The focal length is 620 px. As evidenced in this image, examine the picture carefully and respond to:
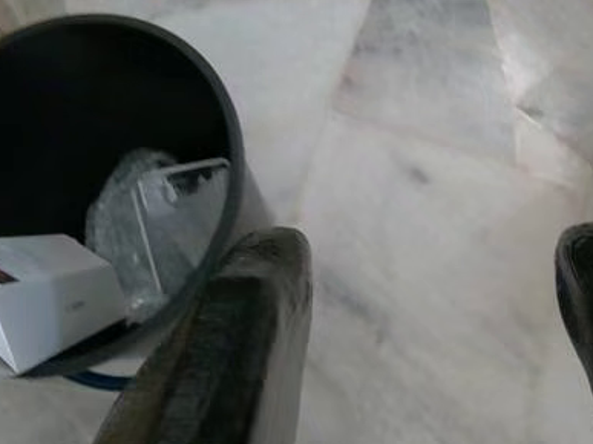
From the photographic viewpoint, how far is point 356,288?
73.1 cm

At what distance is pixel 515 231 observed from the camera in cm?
71.7

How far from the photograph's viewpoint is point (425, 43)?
0.798 metres

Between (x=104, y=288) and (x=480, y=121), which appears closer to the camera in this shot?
(x=104, y=288)

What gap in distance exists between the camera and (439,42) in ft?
2.611

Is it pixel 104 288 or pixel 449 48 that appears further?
pixel 449 48

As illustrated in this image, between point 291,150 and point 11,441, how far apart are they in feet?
1.569

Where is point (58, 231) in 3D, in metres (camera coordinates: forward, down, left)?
(0.683, 0.010, 0.251)

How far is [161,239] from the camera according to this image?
2.309 ft

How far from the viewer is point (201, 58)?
1.666 feet

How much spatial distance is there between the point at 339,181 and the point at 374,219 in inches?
2.61

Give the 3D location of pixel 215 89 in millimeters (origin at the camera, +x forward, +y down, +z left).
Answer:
(492, -104, 64)

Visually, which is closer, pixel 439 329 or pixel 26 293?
pixel 26 293

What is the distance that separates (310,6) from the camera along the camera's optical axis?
33.08 inches

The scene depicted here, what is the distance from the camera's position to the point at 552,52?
768mm

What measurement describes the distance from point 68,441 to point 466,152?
584 millimetres

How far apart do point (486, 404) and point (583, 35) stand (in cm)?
48.0

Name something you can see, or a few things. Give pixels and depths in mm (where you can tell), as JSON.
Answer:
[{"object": "bin", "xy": [49, 144]}, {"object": "white carton", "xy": [5, 288], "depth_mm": 448}]
